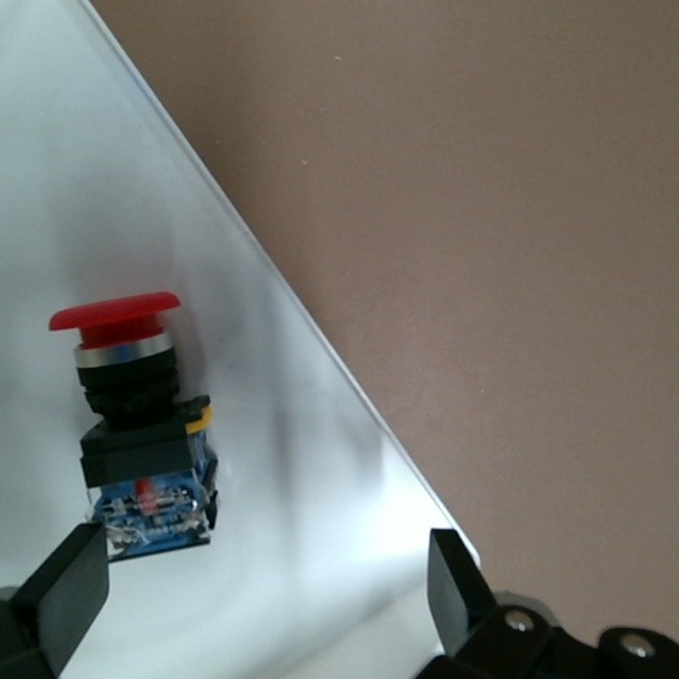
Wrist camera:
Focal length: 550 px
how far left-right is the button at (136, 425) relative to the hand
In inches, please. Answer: About 1.6 inches to the left.
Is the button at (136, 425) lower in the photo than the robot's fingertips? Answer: No.
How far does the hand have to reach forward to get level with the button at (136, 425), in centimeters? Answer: I'd say 0.7 centimeters.
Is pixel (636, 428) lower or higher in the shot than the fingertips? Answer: In the shot, pixel (636, 428) appears higher than the fingertips.
